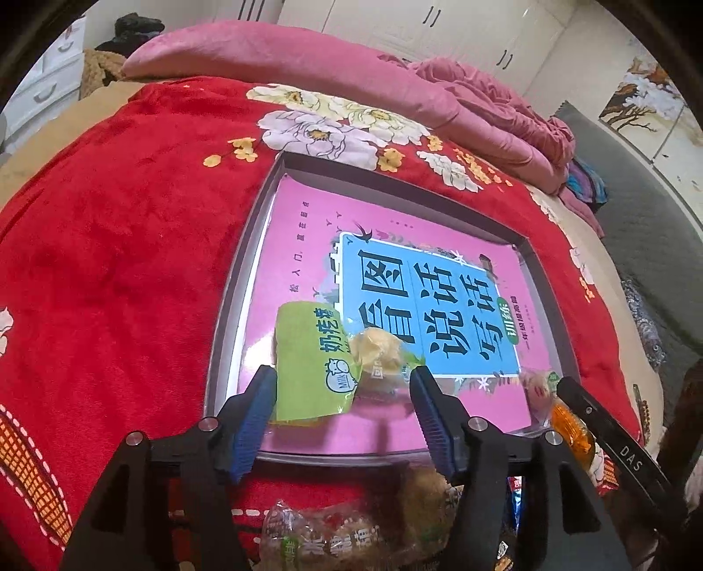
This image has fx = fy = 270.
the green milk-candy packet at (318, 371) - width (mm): 36
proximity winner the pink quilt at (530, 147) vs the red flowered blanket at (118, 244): red flowered blanket
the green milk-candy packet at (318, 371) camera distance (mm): 114
